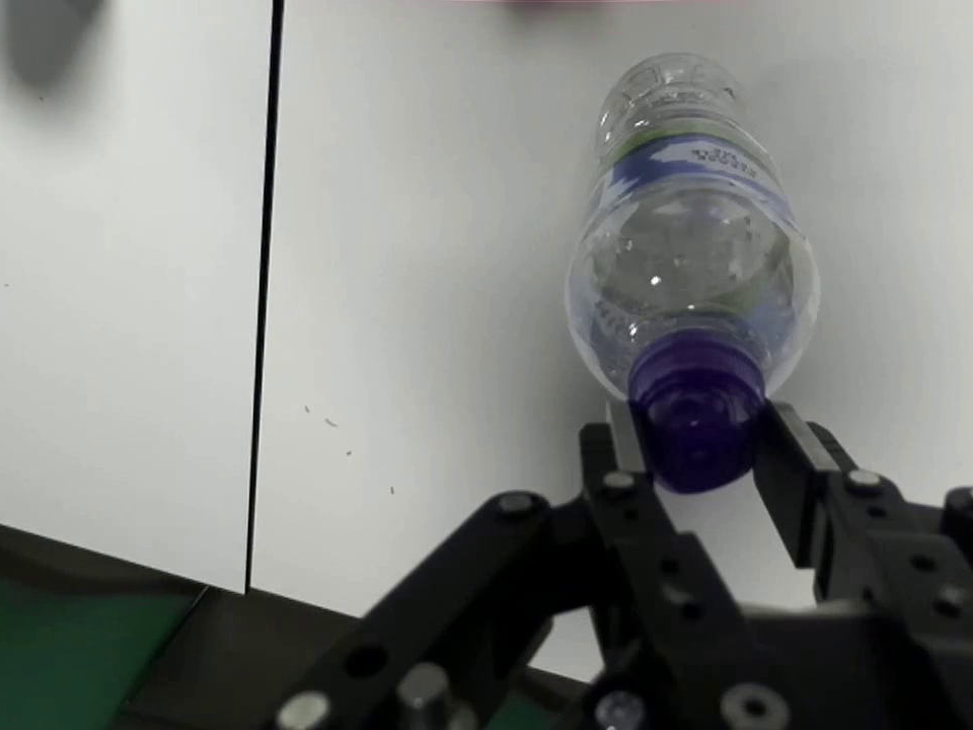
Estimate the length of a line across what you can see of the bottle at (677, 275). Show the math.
Actual size: about 6.7 cm
Edges: (568, 324), (795, 223)
Size in pixels = sqrt((795 - 568)^2 + (324 - 223)^2) = 248 px
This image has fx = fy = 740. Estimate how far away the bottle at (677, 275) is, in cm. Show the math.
Depth = focal length * actual size / size in pixels = 740 * 6.7 / 248 = 20.0 cm
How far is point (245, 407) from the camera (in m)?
0.531
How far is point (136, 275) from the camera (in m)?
0.485
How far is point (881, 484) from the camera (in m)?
0.128
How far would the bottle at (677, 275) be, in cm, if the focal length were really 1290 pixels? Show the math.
Depth = focal length * actual size / size in pixels = 1290 * 6.7 / 248 = 34.9 cm
